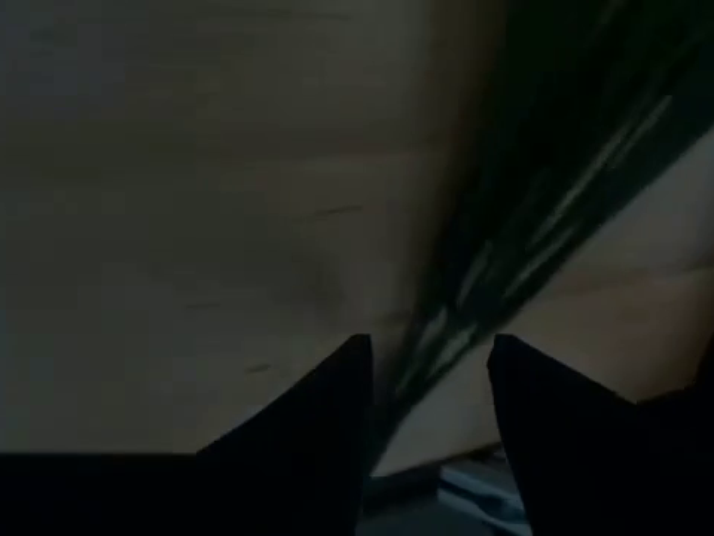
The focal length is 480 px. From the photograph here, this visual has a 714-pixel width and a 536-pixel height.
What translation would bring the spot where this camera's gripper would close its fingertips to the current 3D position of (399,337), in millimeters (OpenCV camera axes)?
(-7, -1, 15)

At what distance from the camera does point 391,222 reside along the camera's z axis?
0.106 m

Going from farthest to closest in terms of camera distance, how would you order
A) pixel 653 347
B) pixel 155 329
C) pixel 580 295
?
pixel 653 347, pixel 580 295, pixel 155 329

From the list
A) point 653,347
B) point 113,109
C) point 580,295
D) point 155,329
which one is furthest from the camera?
point 653,347

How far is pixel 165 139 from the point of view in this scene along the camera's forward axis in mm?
85

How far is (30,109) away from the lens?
0.077m

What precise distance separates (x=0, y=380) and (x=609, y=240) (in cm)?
14.5

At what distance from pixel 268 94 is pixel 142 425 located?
0.257ft

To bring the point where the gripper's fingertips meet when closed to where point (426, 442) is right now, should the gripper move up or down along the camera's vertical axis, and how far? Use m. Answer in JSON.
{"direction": "down", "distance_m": 0.035}

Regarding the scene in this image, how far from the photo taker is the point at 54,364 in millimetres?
99

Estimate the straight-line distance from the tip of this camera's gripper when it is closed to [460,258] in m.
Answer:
0.023

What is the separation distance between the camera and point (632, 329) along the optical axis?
152 millimetres

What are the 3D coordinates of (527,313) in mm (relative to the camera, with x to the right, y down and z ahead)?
(48, 13, 133)

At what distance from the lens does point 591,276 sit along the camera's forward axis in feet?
0.439

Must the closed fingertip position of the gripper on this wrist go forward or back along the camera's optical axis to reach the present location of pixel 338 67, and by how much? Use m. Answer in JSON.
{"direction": "back", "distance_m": 0.021}

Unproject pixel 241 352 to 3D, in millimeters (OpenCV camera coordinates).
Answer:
(-26, 19, 111)

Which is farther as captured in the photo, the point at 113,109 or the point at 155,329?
the point at 155,329

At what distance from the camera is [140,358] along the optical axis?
0.340 feet

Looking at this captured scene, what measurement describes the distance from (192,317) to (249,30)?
0.057 meters

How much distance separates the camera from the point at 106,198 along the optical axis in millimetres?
87

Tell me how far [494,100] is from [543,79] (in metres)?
0.011

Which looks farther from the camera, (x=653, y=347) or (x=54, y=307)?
(x=653, y=347)

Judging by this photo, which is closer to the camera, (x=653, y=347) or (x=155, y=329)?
(x=155, y=329)

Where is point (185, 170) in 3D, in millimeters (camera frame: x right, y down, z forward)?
(-30, -17, 88)

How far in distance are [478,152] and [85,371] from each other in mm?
94

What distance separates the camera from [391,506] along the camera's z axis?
0.511 ft
